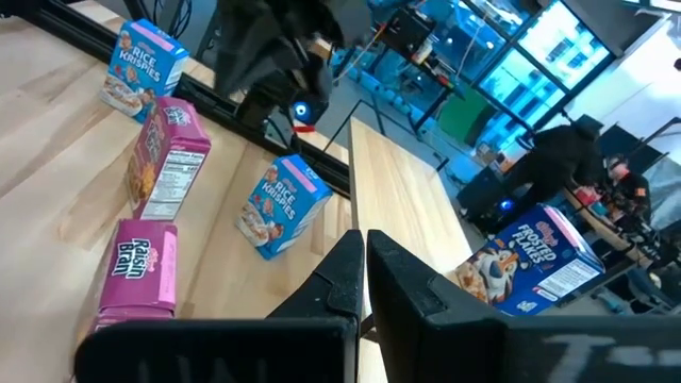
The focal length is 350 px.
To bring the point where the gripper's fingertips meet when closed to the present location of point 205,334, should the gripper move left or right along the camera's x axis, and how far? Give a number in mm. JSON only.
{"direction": "left", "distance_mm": 24}

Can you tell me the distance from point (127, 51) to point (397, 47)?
3474 millimetres

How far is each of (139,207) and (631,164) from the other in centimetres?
416.9

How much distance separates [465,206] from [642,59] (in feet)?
8.88

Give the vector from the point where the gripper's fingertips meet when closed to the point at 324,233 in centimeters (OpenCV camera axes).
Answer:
(-3.3, 5.6, 45.2)

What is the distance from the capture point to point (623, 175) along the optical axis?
3170 millimetres

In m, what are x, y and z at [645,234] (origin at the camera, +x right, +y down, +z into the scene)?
(2.630, 0.400, 2.909)

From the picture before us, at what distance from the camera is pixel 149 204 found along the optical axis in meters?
0.37

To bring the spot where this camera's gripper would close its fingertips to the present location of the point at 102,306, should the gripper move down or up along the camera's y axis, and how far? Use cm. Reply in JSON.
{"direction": "down", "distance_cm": 4.9}

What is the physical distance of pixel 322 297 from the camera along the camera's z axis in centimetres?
6.4

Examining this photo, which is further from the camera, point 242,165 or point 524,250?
point 242,165

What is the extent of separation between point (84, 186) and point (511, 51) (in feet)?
15.27

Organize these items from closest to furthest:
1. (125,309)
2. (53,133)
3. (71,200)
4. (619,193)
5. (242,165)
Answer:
1. (125,309)
2. (71,200)
3. (53,133)
4. (242,165)
5. (619,193)

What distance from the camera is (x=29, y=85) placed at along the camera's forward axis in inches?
16.83

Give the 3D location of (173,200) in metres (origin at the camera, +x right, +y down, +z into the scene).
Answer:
(-0.181, 0.014, 0.380)

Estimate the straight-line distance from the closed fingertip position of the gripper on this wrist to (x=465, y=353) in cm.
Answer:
6.7

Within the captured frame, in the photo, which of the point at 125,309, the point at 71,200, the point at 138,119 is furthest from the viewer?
the point at 138,119

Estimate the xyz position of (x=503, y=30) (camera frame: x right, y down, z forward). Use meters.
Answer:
(1.917, -1.819, 3.942)

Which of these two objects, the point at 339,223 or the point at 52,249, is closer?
the point at 52,249

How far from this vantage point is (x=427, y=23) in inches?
135.08

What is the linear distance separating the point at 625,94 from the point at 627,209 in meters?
1.75

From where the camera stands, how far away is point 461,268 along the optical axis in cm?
39.9

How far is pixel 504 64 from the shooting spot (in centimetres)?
413.4

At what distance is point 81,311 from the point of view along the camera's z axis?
28.9 centimetres

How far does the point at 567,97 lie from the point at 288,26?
5.14 m

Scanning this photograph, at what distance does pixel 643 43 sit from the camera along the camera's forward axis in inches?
155.10

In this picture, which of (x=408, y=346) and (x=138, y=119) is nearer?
(x=408, y=346)
